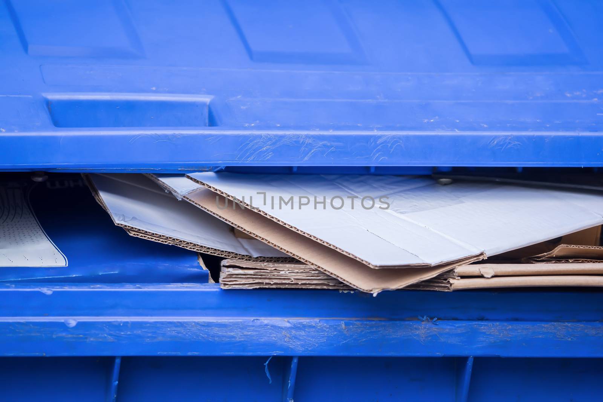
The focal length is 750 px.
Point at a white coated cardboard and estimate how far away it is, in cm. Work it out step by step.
Position in the image: (169, 217)
Edges: (88, 175), (285, 257)
Span in pixels = sqrt((285 - 88)^2 + (257 - 175)^2) = 213 px
Physical span: about 25.0 cm
Depth = focal length * physical span / span in pixels = 750 * 25.0 / 213 = 88.0 cm
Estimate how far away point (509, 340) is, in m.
0.844
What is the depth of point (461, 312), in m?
0.842
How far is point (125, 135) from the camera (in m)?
0.814
